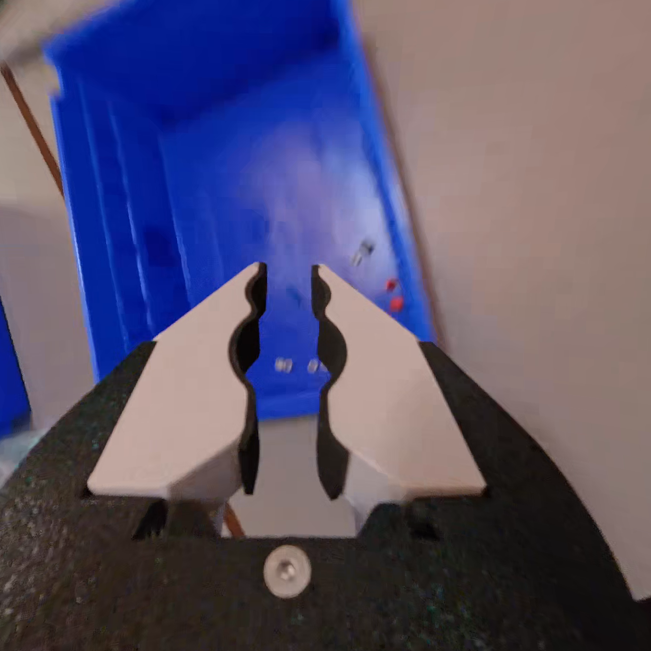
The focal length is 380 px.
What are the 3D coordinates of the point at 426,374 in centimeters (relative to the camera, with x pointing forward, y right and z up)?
(9.0, 2.2, -1.1)

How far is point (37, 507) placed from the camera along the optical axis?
0.058m

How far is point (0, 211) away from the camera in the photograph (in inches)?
15.78

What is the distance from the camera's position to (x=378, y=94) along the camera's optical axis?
0.951ft

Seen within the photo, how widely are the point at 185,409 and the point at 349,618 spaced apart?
1.82 inches

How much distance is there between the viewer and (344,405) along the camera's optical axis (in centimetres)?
8.1

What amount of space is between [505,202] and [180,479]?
0.908 feet

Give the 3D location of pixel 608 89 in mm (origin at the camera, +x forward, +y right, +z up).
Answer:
(253, 176, 150)

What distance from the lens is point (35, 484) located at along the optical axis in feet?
0.199

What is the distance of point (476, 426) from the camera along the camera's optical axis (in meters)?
0.079

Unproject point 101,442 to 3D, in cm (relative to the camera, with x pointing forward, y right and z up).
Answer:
(6.9, -4.2, -2.2)

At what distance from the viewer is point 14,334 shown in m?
0.401

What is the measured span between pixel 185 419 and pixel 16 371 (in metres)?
0.453

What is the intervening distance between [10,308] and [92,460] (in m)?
0.465

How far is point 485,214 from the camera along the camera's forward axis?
0.900 ft

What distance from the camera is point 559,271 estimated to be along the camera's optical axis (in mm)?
265

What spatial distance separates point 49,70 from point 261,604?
1.760 ft

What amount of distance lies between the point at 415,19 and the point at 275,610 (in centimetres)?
35.8
